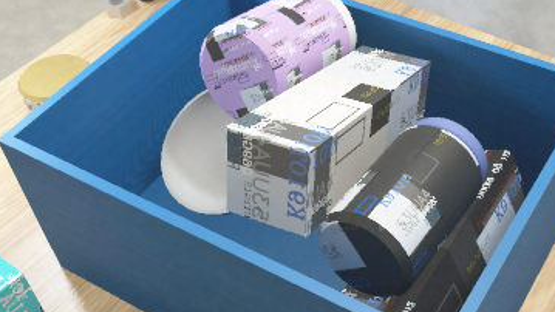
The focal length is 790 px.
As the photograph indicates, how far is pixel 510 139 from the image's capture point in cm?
72.9

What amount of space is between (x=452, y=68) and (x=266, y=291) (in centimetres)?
29.1

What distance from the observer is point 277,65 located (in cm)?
63.7

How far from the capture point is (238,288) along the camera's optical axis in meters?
0.579

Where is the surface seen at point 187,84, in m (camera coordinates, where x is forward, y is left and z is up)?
(0.828, 0.091, 0.074)

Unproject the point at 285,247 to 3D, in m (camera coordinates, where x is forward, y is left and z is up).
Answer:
(0.759, -0.008, -0.089)

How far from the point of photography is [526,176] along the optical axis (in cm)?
74.8

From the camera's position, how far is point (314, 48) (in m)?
0.672

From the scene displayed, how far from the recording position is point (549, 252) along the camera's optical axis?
2.373 ft

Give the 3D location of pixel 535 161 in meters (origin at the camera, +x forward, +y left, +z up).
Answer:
(0.728, -0.244, -0.005)

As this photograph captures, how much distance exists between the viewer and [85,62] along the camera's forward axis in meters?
0.939

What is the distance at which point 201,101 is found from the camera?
0.779 m

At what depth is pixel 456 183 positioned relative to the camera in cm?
59.8
